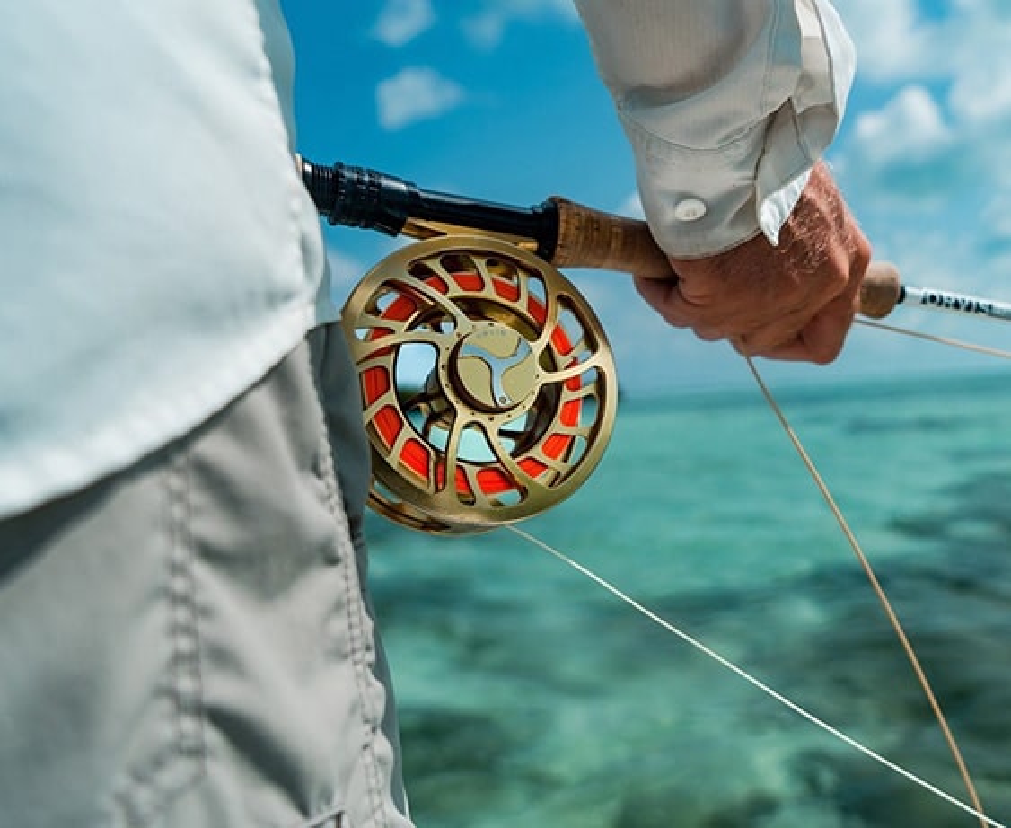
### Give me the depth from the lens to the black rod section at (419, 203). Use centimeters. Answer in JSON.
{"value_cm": 61.7}

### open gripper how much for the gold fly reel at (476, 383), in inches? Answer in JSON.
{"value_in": 4.2}

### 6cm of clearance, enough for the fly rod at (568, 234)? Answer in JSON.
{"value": true}

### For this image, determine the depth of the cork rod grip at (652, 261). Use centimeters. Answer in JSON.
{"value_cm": 66.6}

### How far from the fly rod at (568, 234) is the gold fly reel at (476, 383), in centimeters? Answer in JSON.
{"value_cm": 9.2}

